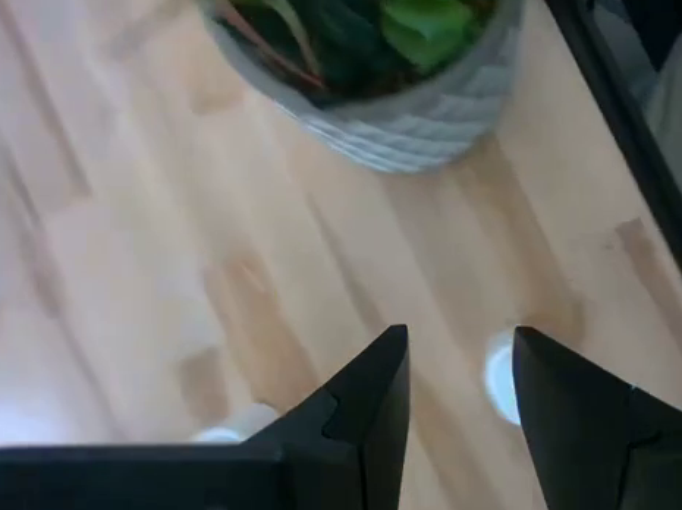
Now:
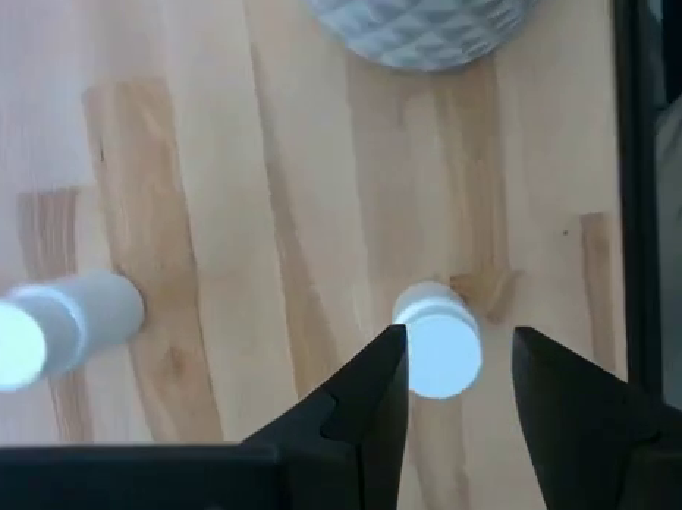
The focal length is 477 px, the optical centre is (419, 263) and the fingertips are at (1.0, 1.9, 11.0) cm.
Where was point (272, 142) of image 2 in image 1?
[343, 262]
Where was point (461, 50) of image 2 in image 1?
[465, 141]
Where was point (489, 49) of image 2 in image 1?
[485, 129]
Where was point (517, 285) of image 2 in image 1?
[584, 308]
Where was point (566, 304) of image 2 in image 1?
[634, 308]
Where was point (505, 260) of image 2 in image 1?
[565, 290]
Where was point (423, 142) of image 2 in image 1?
[460, 220]
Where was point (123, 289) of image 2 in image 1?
[266, 412]
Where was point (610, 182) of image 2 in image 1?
[630, 188]
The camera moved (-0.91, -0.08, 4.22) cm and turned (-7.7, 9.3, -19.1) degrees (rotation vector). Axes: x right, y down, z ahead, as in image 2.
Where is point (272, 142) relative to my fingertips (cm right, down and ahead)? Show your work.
Match in image 1: (343, 262)
Lens distortion: small
Without the rotation = (343, 262) rotated by (7.7, -9.3, 19.1) degrees = (276, 158)
Shift in y = 158 - 142 = 16 px
Pixels from centre = 158 - 263 = -105 px
Depth = (focal length * move down - pixels from centre * move ahead) / shift = (477 * (-0.08) - (-105) * 4.22) / 16 = (-38.16 - (-443.1)) / 16 = 404.94 / 16 = 25.3 cm
Right of the camera = (x - centre x) * depth / focal length = (272 - 419) * 25.3 / 477 = -7.8 cm
Down from the camera = (y - centre y) * depth / focal length = (142 - 263) * 25.3 / 477 = -6.4 cm
Offset = (right, down, depth) - fingertips = (-7.8, -6.4, 25.3) - (1.0, 1.9, 11.0) = (-8.8, -8.3, 14.3) cm
Would closing now pinch that exact spot? no
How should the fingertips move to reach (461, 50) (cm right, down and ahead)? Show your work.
Match in image 1: (465, 141)
Lens distortion: small
Without the rotation = (465, 141) rotated by (7.7, -9.3, 19.1) degrees = (439, 82)
Shift in y = 82 - 50 = 32 px
Pixels from centre = 82 - 263 = -181 px
Depth = (focal length * move down - pixels from centre * move ahead) / shift = (477 * (-0.08) - (-181) * 4.22) / 32 = (-38.16 - (-763.82)) / 32 = 725.66 / 32 = 22.7 cm
Right of the camera = (x - centre x) * depth / focal length = (461 - 419) * 22.7 / 477 = 2.0 cm
Down from the camera = (y - centre y) * depth / focal length = (50 - 263) * 22.7 / 477 = -10.1 cm
Offset = (right, down, depth) - fingertips = (2.0, -10.1, 22.7) - (1.0, 1.9, 11.0) = (1.0, -12.0, 11.7) cm
Would closing now pinch that exact spot? no
